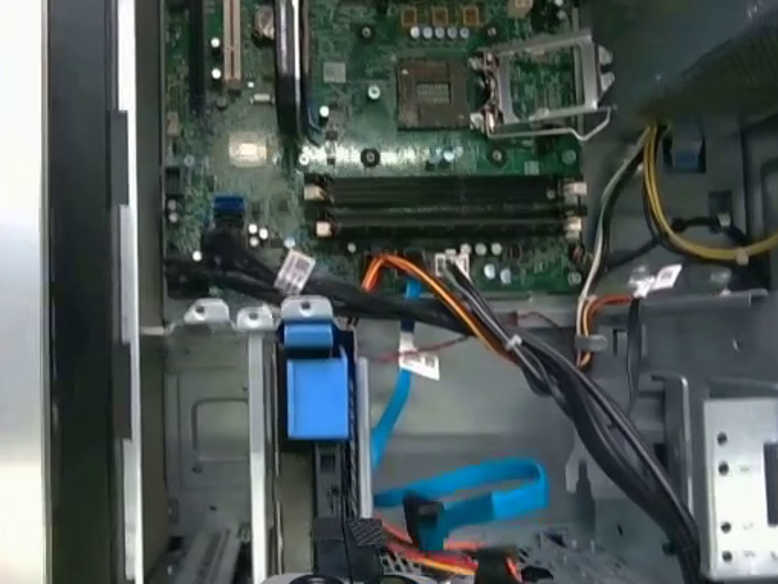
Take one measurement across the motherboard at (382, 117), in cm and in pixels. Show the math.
True size ≈ 21.4 cm
Endpoints: (165, 117), (541, 117)
Apparent size = 541 - 165 = 376 px
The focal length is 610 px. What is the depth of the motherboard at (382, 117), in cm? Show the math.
Distance from the camera = focal length × true size / apparent size = 610 × 21.4 / 376 = 34.7 cm
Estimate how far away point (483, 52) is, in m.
0.353
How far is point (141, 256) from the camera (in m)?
0.204
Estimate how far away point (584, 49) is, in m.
0.336
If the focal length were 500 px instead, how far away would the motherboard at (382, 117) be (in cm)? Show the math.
Distance from the camera = focal length × true size / apparent size = 500 × 21.4 / 376 = 28.5 cm
